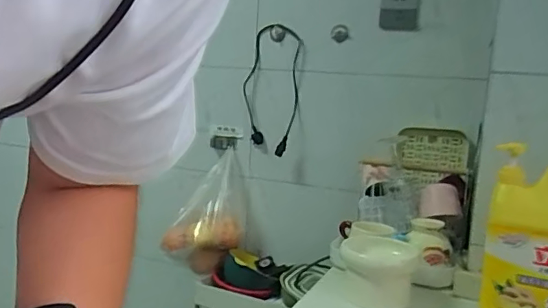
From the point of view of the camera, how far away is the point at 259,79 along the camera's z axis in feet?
4.912

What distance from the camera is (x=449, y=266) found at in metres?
0.965

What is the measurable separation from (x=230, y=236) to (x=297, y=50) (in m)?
0.547

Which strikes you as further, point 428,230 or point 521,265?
point 428,230

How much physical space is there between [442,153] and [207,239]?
2.099 ft

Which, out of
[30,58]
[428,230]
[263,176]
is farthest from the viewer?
[263,176]

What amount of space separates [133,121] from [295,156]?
1110mm

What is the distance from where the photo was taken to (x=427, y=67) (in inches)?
52.61

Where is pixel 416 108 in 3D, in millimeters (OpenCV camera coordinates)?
(365, -117, 1321)

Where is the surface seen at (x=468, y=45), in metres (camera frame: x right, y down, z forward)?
(0.472, -0.264, 1.249)

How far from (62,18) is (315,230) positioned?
3.745ft

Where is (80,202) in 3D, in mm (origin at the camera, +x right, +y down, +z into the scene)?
(-155, 39, 413)

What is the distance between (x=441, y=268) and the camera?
97.3 centimetres

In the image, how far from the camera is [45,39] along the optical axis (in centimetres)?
24.2

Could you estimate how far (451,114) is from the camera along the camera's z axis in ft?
3.990

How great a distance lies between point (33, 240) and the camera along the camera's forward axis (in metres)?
0.404

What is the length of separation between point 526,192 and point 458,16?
73.9 cm

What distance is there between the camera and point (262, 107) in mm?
1485

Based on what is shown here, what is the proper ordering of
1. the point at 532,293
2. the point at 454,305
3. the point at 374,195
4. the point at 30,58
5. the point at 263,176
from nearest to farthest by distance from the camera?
the point at 30,58 < the point at 532,293 < the point at 454,305 < the point at 374,195 < the point at 263,176

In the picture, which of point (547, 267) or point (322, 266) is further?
point (322, 266)

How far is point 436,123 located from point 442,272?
417mm

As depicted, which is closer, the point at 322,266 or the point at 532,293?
the point at 532,293

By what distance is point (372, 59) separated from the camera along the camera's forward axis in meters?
1.417
